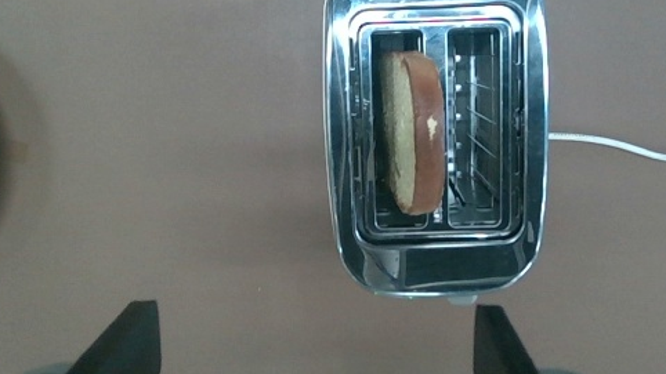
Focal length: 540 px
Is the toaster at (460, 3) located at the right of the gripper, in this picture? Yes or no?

yes

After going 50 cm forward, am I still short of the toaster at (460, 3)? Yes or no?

no

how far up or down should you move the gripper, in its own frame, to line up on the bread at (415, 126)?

0.039 m up

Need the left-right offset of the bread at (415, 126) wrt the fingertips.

0.046 m to the right

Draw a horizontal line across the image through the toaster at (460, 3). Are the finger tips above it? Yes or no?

no

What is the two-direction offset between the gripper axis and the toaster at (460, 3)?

0.081 m to the right, then 0.116 m up

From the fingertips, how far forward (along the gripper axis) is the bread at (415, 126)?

0.158 m

